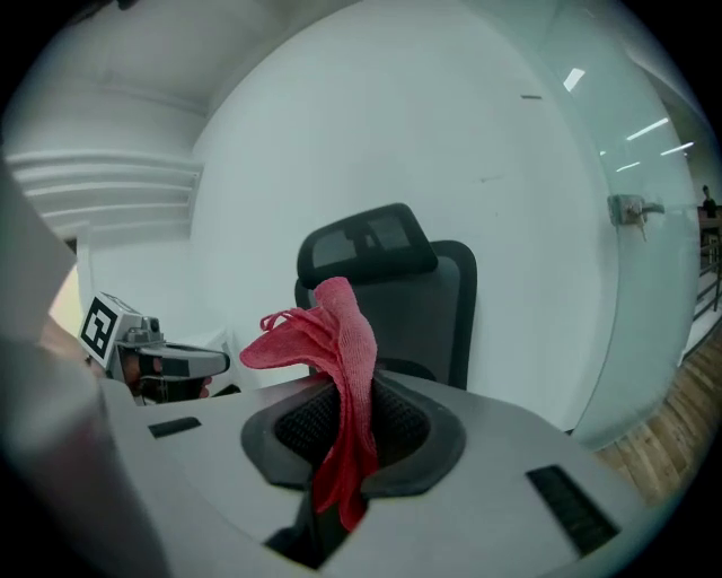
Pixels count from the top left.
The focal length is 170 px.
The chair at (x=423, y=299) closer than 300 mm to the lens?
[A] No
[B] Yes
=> [A]
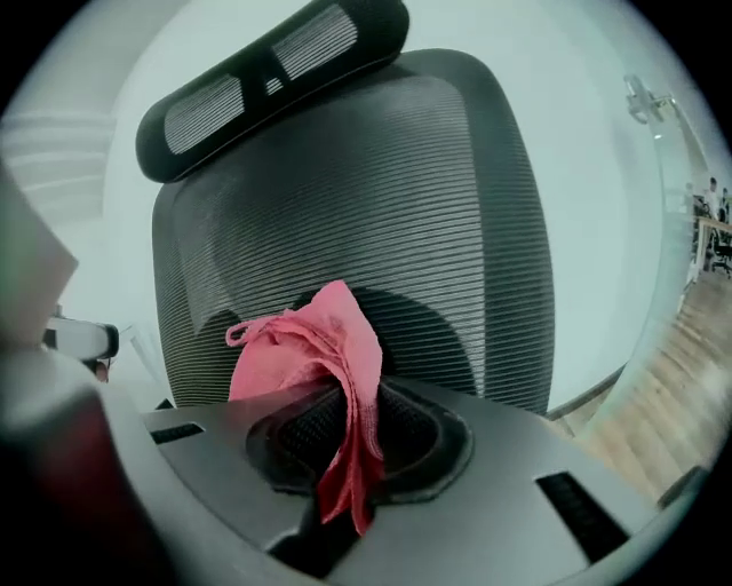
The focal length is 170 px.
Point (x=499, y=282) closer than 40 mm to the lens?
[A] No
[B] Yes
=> [A]
